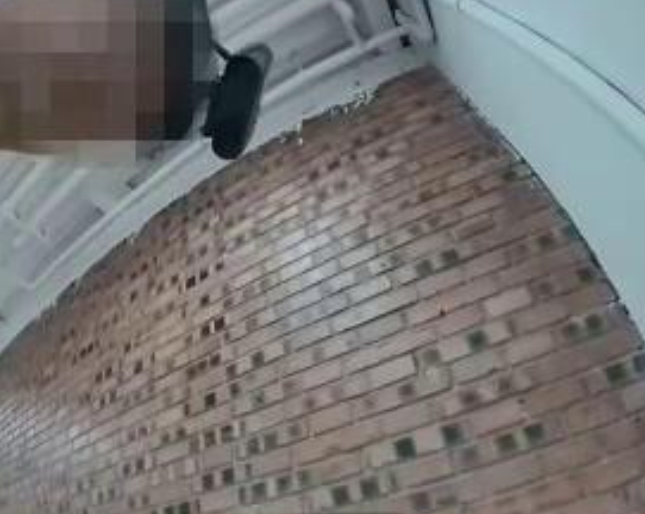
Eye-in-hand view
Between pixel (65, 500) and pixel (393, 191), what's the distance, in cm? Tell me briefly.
Measured point to point, pixel (65, 500) and pixel (393, 191) are 167.8 cm apart.

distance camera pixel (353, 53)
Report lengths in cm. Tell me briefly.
The camera sees pixel (353, 53) at a depth of 144.0 cm.

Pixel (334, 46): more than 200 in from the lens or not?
no

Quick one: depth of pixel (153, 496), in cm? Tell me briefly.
In this image, the depth of pixel (153, 496) is roughly 88.2 cm.

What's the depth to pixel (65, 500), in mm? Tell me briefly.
Relative to the camera, pixel (65, 500) sits at a depth of 1057 mm.

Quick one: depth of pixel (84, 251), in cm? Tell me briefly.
From the viewpoint of this photo, pixel (84, 251) is 184.1 cm away.

